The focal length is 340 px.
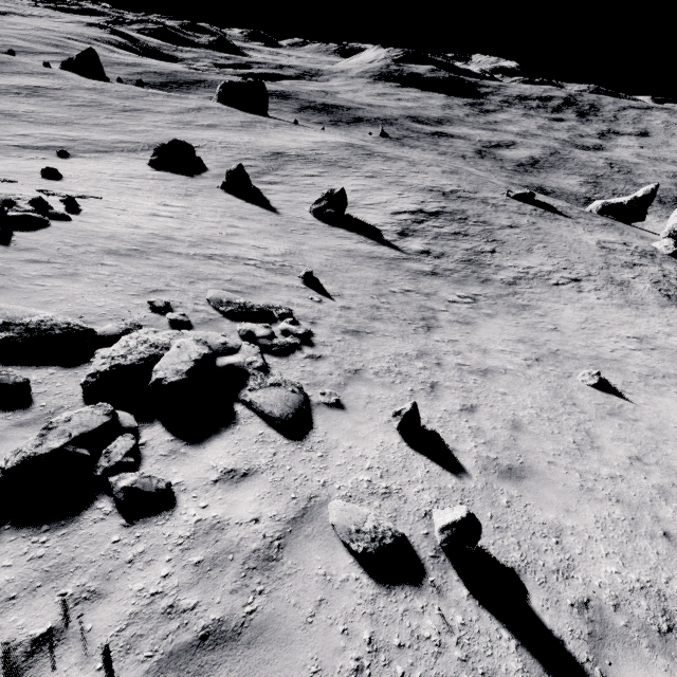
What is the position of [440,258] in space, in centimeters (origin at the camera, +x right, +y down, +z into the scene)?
(665, -521, 2206)

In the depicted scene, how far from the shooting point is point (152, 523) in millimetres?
4098

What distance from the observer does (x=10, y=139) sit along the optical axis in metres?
36.2

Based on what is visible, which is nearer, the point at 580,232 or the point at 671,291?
the point at 671,291

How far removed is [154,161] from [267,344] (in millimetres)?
33256

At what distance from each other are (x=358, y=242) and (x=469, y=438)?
16.4 metres

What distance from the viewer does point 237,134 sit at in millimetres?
51531

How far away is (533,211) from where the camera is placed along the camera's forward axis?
3750 centimetres

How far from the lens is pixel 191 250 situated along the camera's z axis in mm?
13875

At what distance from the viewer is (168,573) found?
3.69 m

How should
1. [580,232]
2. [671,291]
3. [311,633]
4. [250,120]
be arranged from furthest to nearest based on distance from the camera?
[250,120] > [580,232] > [671,291] > [311,633]

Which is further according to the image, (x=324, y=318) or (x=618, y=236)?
(x=618, y=236)

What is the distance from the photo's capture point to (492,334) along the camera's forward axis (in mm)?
13836

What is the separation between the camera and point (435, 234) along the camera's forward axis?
2611cm

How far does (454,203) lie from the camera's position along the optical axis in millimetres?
34281

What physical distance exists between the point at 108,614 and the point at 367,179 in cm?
3996

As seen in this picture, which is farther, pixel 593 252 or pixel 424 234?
pixel 593 252

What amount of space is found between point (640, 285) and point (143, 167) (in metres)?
42.4

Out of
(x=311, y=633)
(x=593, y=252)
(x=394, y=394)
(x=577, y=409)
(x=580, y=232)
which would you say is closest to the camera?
(x=311, y=633)

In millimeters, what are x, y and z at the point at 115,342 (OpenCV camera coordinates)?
(-4659, 77, 7082)

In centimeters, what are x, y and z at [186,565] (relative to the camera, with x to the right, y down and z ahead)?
(-170, 255, 380)

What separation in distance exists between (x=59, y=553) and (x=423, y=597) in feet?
13.7

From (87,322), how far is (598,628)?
10.4 meters
